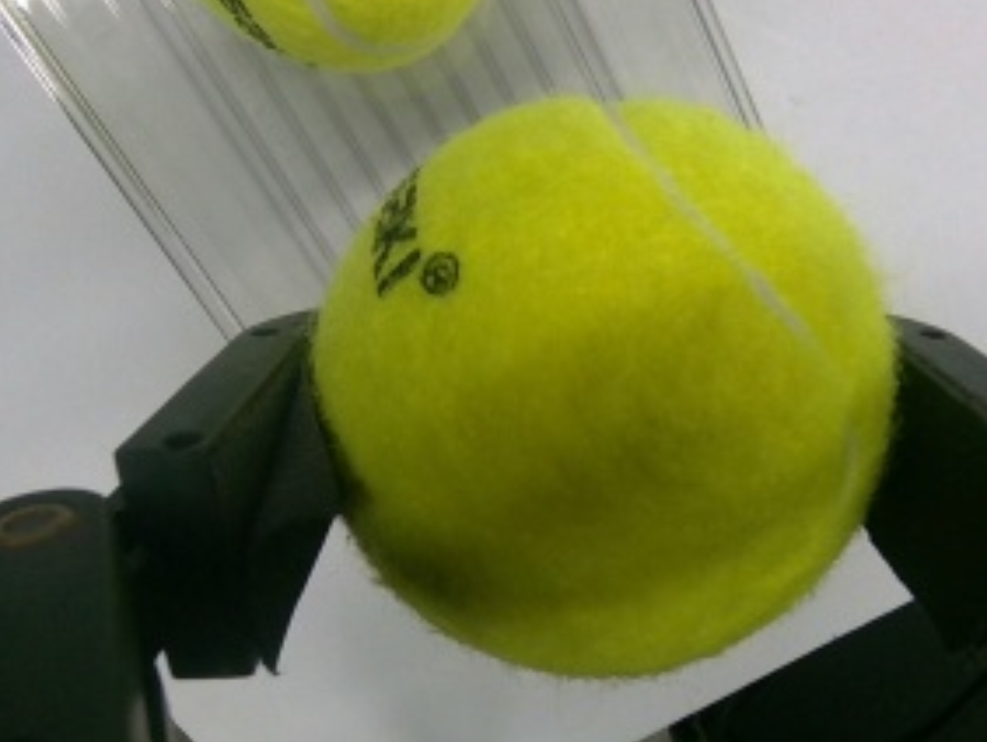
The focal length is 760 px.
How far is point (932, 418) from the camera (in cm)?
8.9
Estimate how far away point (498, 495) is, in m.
0.08
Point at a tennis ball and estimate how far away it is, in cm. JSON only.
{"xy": [603, 351], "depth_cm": 6.9}
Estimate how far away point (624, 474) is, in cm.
7.3
